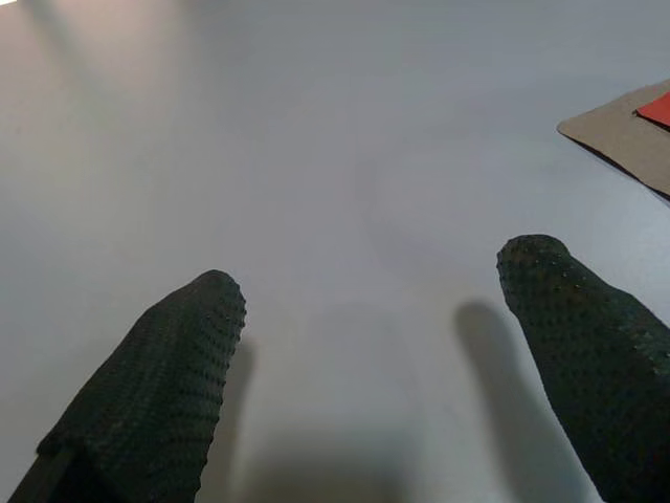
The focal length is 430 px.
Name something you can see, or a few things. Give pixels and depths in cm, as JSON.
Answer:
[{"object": "card", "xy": [628, 131], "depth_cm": 17.0}]

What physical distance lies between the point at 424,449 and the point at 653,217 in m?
0.109

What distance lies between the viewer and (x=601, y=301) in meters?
0.069

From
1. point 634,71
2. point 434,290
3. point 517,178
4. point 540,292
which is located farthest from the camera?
point 634,71

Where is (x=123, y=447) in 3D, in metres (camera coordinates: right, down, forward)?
(-0.029, 0.026, 0.056)

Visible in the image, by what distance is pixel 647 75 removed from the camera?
0.643 feet

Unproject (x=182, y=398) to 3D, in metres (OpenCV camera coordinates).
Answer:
(-0.024, 0.023, 0.066)

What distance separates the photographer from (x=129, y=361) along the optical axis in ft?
0.210

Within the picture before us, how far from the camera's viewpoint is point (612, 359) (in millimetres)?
64

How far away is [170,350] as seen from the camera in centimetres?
6.5

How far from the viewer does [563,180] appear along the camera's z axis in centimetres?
15.8

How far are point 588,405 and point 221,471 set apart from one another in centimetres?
8.5

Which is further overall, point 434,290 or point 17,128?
point 17,128

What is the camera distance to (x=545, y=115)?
0.187 metres

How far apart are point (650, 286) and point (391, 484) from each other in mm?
93

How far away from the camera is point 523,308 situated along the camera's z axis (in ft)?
0.286

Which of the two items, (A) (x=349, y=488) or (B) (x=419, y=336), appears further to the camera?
(B) (x=419, y=336)
